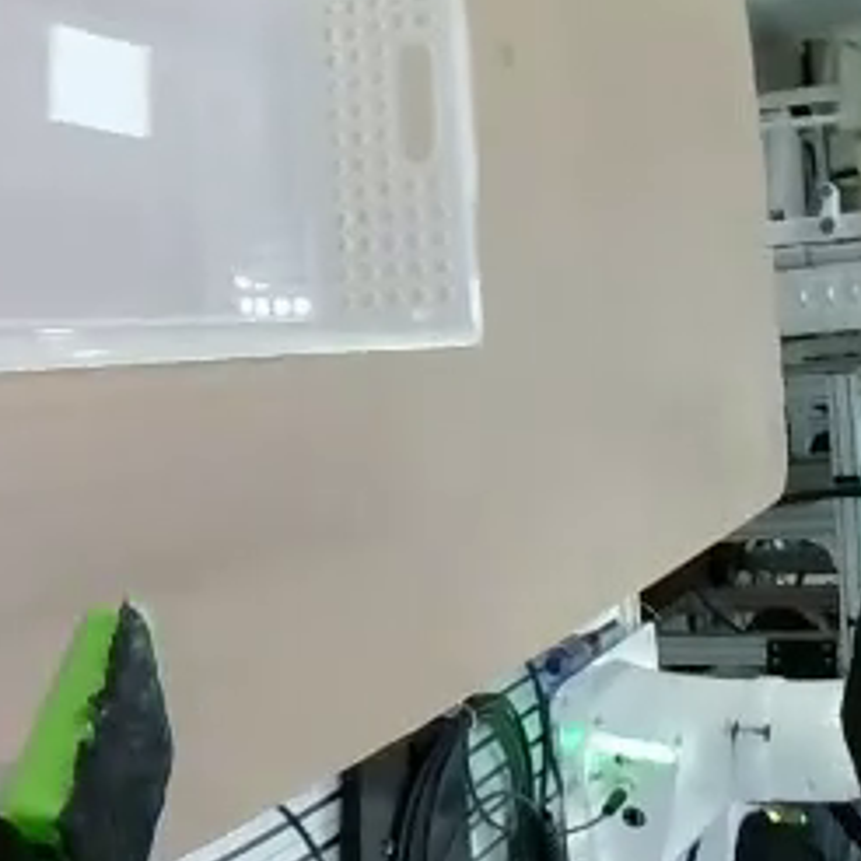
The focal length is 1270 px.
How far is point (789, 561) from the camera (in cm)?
286.2
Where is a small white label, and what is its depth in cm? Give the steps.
Position in the image: (103, 75)
Edges: (99, 36), (99, 131)
Size in the image = 131 - 36 = 95 px
True size ≈ 3.5 cm
Depth = focal length · true size / size in the image = 1270 · 3.5 / 95 = 46.8 cm
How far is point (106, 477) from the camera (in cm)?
43.0
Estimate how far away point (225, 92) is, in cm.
50.7
